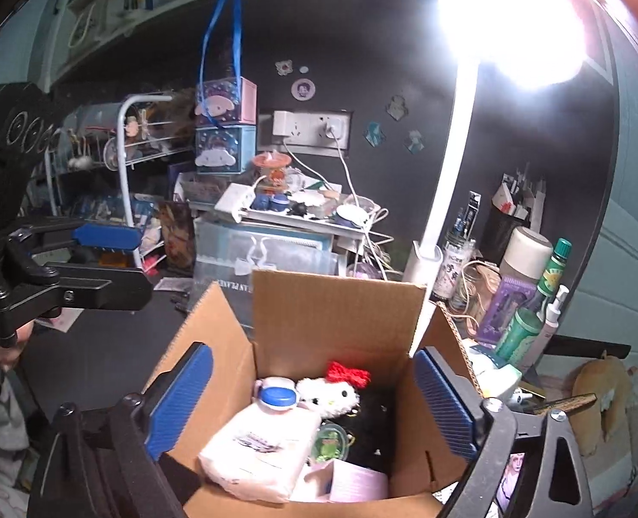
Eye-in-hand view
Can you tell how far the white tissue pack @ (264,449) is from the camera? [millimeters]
141 millimetres
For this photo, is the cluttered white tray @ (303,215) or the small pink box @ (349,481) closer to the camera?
the small pink box
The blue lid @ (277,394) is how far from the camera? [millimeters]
195 millimetres
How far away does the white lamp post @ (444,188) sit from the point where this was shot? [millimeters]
338 millimetres
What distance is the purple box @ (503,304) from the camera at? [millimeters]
359 millimetres
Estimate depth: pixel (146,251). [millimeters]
439 millimetres
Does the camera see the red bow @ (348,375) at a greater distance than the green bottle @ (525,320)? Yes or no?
no
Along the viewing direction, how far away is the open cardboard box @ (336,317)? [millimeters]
219 millimetres
